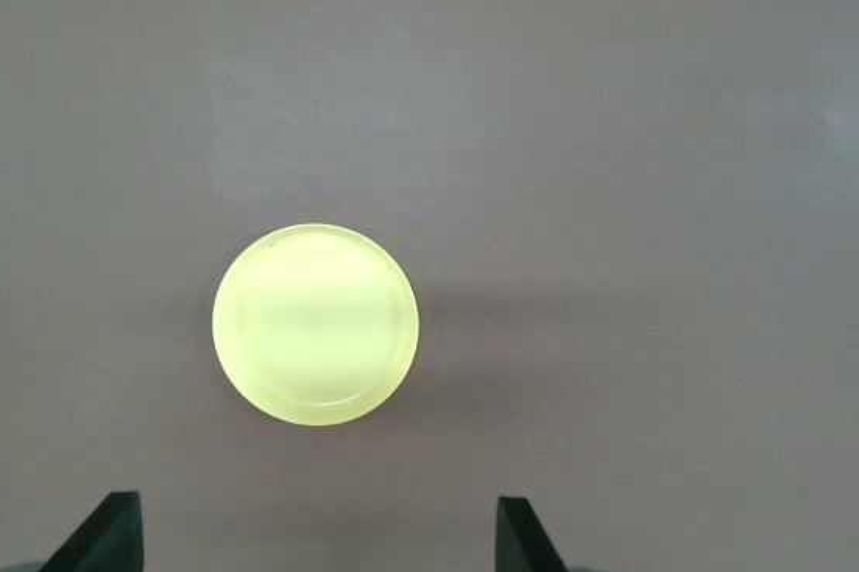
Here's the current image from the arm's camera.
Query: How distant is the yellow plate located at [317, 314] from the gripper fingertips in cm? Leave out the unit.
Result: 39.5
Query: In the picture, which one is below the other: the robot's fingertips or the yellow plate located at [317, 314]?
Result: the robot's fingertips
